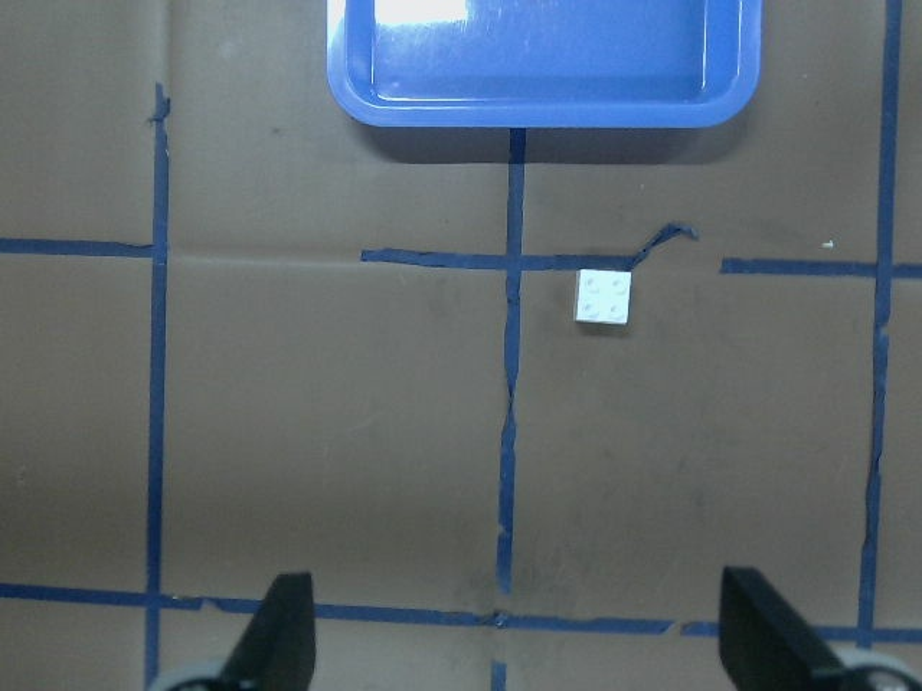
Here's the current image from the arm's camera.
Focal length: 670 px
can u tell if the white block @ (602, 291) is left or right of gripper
Right

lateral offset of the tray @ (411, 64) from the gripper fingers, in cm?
Left: 4.9 centimetres

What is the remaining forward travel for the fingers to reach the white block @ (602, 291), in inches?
~10.5 inches

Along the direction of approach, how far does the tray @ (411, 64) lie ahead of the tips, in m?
~0.301 metres

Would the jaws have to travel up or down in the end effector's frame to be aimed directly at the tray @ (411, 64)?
Up

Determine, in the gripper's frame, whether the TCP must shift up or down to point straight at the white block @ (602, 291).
Up

